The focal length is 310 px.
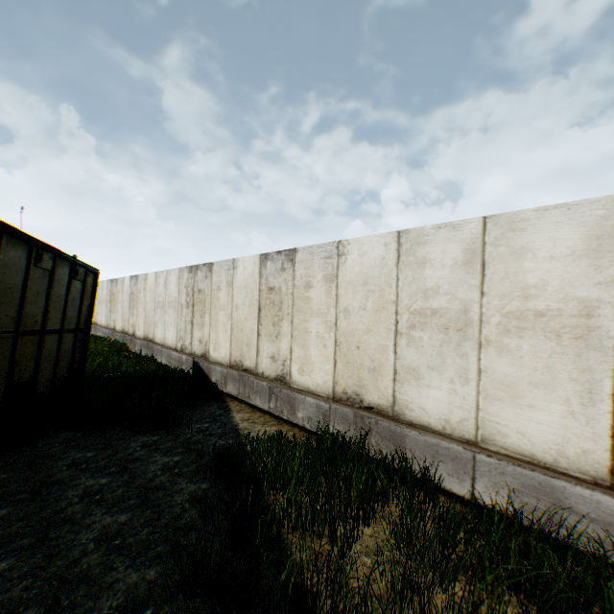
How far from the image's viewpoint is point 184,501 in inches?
155

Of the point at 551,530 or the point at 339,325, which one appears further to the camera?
the point at 339,325

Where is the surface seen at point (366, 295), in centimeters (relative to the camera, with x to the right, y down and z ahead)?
(101, -20, 519)

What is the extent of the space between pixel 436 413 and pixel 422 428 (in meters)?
0.34

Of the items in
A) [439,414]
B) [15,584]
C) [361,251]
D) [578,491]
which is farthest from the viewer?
[361,251]

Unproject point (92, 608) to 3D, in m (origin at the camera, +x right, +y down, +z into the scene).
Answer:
(-1.76, 2.48, 2.52)

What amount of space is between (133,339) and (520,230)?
50.6ft

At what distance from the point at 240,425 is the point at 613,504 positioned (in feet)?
18.6

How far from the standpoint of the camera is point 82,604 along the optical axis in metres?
2.55

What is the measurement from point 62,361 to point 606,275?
31.7 feet

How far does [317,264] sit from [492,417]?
3.79m

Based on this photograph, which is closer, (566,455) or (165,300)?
(566,455)

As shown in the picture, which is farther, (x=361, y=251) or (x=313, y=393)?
(x=313, y=393)

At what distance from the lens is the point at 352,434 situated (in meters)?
5.27

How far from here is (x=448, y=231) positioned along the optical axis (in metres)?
4.25

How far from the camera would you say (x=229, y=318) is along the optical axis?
27.4 feet

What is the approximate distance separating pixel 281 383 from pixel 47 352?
4.86 metres

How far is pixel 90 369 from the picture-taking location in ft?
32.4

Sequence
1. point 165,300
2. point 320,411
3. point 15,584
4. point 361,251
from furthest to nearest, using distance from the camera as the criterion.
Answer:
point 165,300, point 320,411, point 361,251, point 15,584

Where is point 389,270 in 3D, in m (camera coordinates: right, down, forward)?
(1.32, -0.59, 4.89)

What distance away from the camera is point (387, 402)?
4852 mm

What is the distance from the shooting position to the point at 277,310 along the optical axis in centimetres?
689

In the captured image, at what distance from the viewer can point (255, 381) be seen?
7.35m
